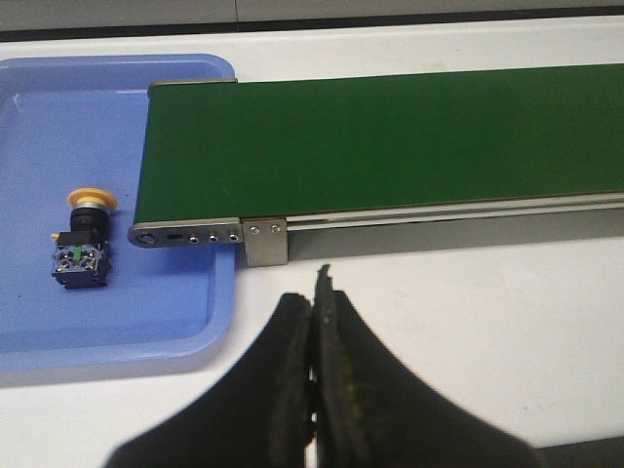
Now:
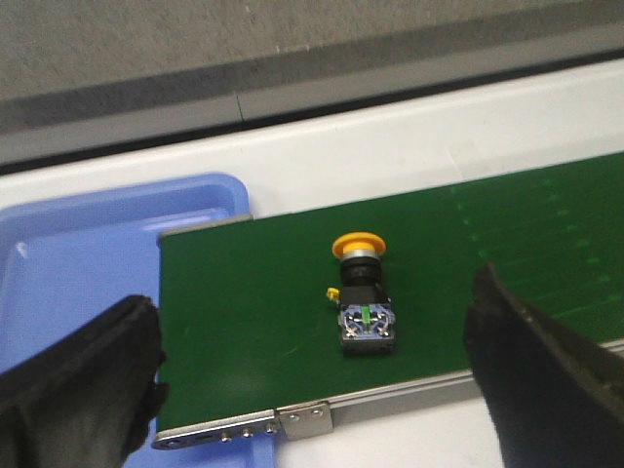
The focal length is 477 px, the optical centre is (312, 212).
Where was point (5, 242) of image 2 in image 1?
[3, 89]
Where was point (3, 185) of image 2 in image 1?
[4, 47]
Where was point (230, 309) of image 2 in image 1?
[209, 144]
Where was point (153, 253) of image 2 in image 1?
[139, 112]
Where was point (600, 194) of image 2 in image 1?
[543, 95]
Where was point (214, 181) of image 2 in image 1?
[203, 60]
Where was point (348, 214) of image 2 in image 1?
[323, 87]
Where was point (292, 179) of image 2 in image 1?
[277, 74]
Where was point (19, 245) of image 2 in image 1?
[16, 96]
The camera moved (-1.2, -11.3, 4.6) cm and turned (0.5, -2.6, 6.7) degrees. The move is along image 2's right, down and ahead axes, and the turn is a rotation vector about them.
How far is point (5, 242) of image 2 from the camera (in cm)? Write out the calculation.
Same point in image 1: (3, 89)
Lens distortion: small
Corrected for the turn = (3, 89) rotated by (-0.5, 2.6, -6.7) degrees = (22, 131)
Shift in y = 131 − 242 = -111 px
Pixels from centre = 131 − 212 = -81 px
Depth = (focal length × move down − pixels from centre × move ahead) / shift = (477 × (-11.3) − (-81) × 4.6) / (-111) = (-5390.1 − (-372.6)) / (-111) = -5017.5 / (-111) = 45.2 cm
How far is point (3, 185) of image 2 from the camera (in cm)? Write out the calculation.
Same point in image 1: (4, 47)
Lens distortion: small
Corrected for the turn = (4, 47) rotated by (-0.5, 2.6, -6.7) degrees = (18, 91)
Shift in y = 91 − 185 = -94 px
Pixels from centre = 91 − 212 = -121 px
Depth = (focal length × move down − pixels from centre × move ahead) / shift = (477 × (-11.3) − (-121) × 4.6) / (-94) = (-5390.1 − (-556.6)) / (-94) = -4833.5 / (-94) = 51.4 cm
